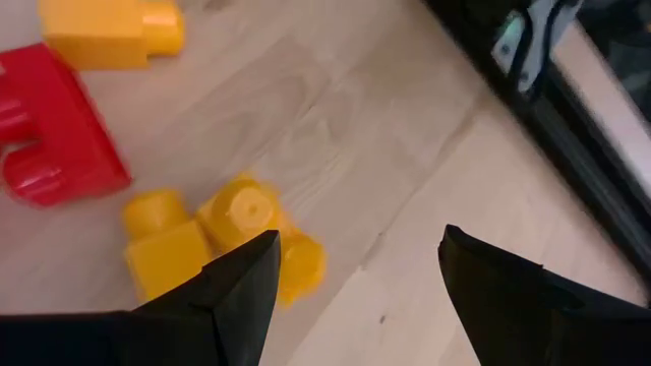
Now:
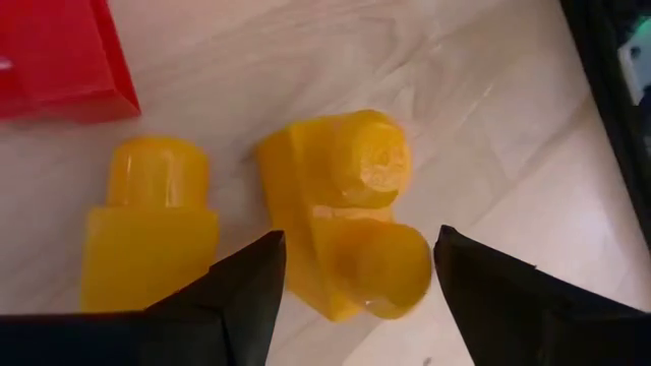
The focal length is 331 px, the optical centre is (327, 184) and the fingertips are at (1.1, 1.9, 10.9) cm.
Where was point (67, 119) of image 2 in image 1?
[88, 196]
